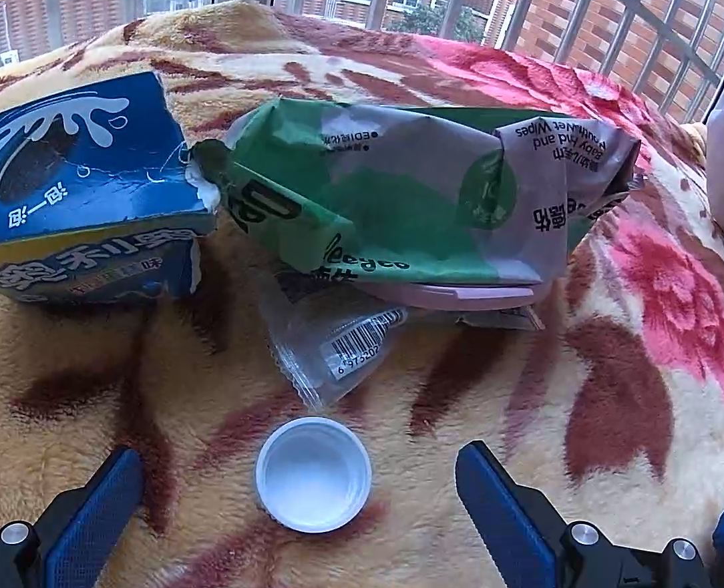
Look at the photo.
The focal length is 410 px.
Between the spot at x=436, y=82 and the spot at x=437, y=354, the greater distance from the camera belongs to the spot at x=436, y=82.
The estimated depth of the spot at x=23, y=345 from the camera is 10.1 cm.
The distance from the camera to the spot at x=378, y=59 is 35.1 cm.
